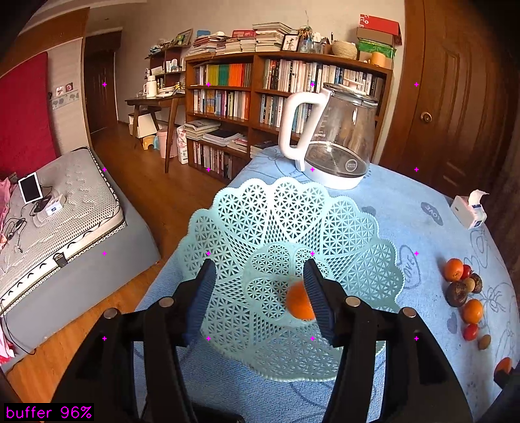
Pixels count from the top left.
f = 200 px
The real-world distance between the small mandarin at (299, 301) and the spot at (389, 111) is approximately 122.8 cm.
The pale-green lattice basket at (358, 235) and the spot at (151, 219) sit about 142.0 cm from each other.
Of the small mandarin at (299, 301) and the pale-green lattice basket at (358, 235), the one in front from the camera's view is the small mandarin.
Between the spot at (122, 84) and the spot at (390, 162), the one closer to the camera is the spot at (390, 162).
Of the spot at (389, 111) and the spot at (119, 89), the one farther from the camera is the spot at (119, 89).
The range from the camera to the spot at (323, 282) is 9.1 cm.
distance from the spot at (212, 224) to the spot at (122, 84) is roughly 505.7 cm
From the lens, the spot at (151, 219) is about 131.8 cm away.
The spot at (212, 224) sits 19.5 cm from the camera.
